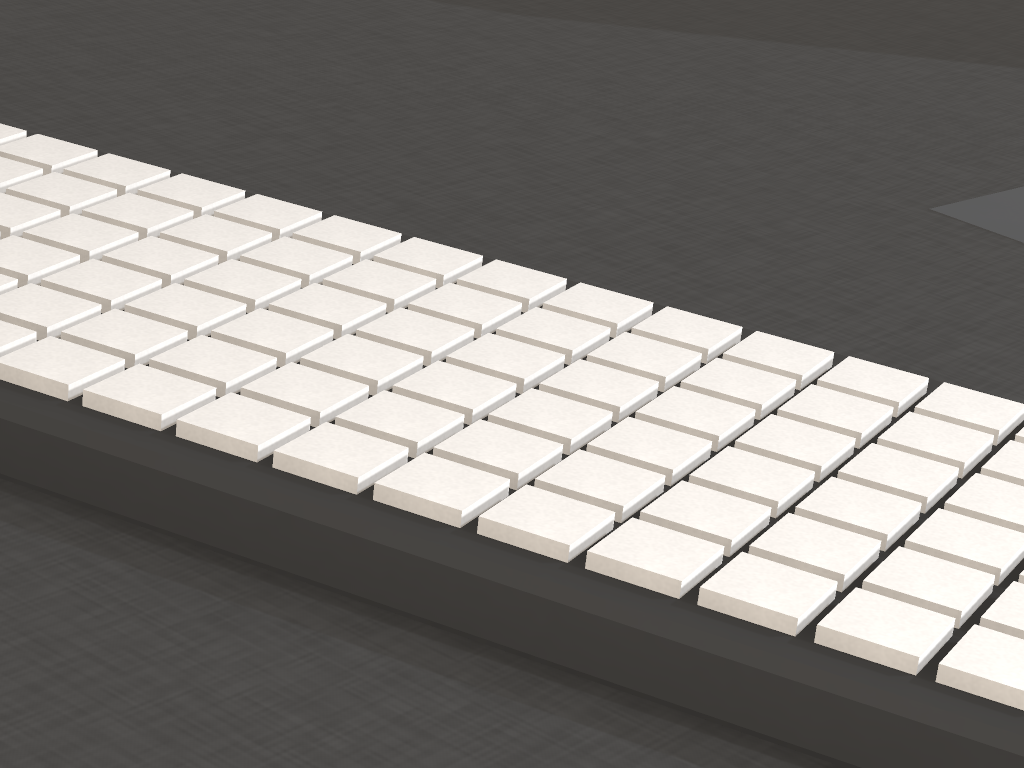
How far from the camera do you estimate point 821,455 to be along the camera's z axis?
1.466 feet

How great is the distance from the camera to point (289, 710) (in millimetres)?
380

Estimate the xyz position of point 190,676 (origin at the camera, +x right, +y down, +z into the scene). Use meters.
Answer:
(-0.047, 0.043, 0.386)

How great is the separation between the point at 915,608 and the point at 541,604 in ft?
0.184

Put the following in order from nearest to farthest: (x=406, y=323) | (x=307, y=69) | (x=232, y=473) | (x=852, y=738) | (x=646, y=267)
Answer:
(x=852, y=738) → (x=232, y=473) → (x=406, y=323) → (x=646, y=267) → (x=307, y=69)

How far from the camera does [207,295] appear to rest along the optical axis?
48.8 centimetres

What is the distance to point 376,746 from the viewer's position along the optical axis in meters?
0.373

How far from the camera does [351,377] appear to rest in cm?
46.0

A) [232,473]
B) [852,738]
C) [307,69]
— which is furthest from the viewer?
[307,69]

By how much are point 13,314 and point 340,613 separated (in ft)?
0.321

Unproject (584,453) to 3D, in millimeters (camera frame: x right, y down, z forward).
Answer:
(12, 12, 437)

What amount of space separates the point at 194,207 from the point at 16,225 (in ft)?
0.131

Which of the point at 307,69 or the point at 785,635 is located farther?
the point at 307,69

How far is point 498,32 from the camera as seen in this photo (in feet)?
2.526

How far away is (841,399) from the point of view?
0.473 meters

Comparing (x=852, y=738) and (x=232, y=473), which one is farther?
(x=232, y=473)

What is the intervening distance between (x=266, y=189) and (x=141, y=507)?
19.0cm

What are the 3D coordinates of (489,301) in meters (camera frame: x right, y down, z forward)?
(-0.004, -0.016, 0.501)

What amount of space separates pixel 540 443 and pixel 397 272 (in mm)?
84

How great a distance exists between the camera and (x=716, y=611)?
1.289 ft

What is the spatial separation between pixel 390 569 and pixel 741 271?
0.659 feet

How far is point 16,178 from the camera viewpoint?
0.541 meters

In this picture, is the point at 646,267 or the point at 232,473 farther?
the point at 646,267
